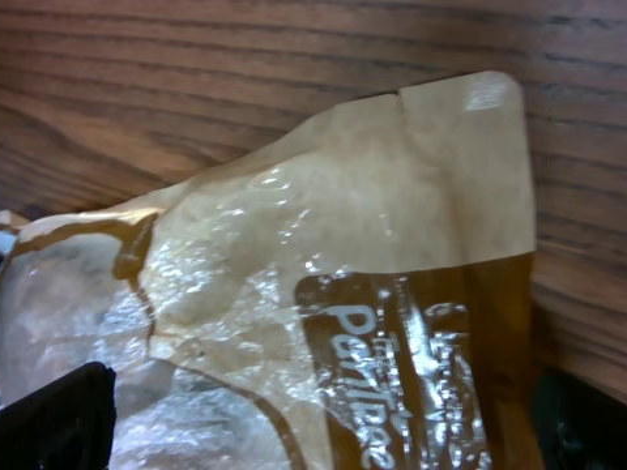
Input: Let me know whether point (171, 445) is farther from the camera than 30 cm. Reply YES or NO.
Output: NO
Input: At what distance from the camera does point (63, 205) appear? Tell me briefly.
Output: Point (63, 205) lies at roughly 16.5 cm from the camera.
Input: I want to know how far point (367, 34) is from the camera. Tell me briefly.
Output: The estimated depth of point (367, 34) from the camera is 11.0 cm.
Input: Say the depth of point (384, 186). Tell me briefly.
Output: From the lens, point (384, 186) is about 11.4 cm away.
